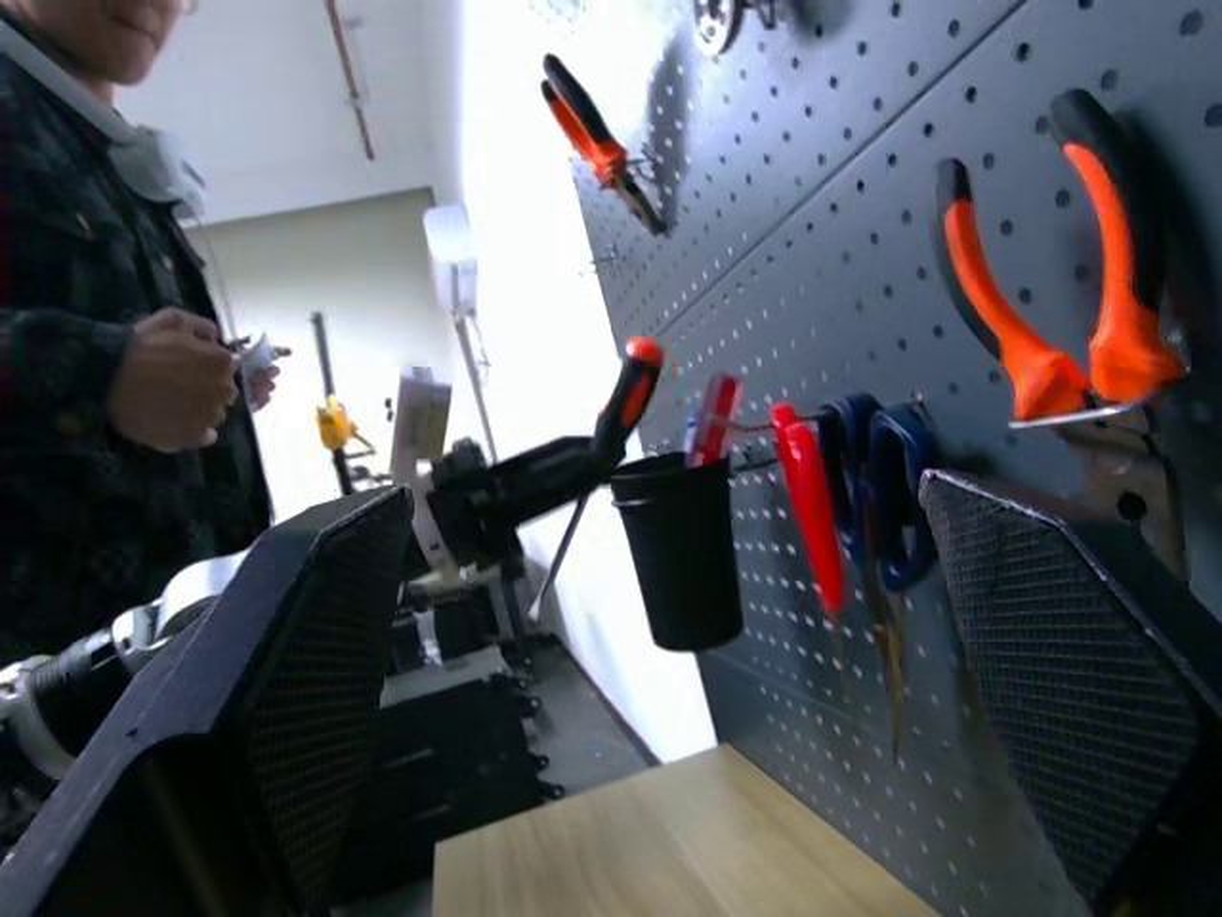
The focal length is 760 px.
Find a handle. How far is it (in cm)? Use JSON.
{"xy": [1135, 363], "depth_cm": 19.5}
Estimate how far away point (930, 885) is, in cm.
41.3
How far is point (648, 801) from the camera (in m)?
0.688
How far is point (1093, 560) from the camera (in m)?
0.070
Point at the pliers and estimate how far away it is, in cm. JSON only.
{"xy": [569, 104], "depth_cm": 56.5}
